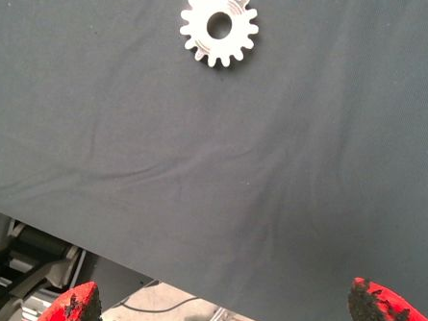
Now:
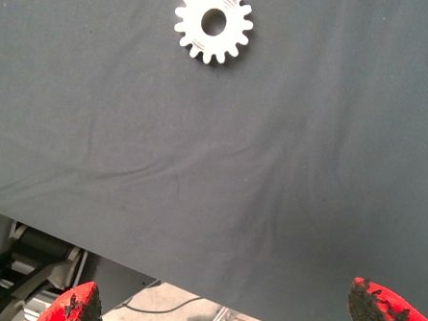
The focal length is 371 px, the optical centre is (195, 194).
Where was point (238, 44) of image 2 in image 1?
[243, 48]
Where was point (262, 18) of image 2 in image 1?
[267, 22]
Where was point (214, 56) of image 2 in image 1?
[218, 59]
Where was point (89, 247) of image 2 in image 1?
[90, 248]
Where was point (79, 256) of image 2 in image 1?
[77, 254]
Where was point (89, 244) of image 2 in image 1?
[90, 245]
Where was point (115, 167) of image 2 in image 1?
[118, 168]
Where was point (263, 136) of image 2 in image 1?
[265, 140]
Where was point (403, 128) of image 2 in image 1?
[405, 133]
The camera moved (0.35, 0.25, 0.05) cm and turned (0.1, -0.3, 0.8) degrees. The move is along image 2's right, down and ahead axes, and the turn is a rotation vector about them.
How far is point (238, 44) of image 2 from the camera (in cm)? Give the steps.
Same point in image 1: (243, 48)
Lens distortion: small
Without the rotation = (243, 48) rotated by (-0.1, 0.3, -0.8) degrees = (243, 48)
Shift in x = 243 - 238 = 5 px, too small to triangulate
Depth ≈ 27.0 cm
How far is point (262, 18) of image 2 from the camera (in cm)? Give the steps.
Same point in image 1: (267, 22)
Lens distortion: small
Without the rotation = (267, 22) rotated by (-0.1, 0.3, -0.8) degrees = (267, 22)
Shift in x = 267 - 262 = 5 px, too small to triangulate
Depth ≈ 26.2 cm
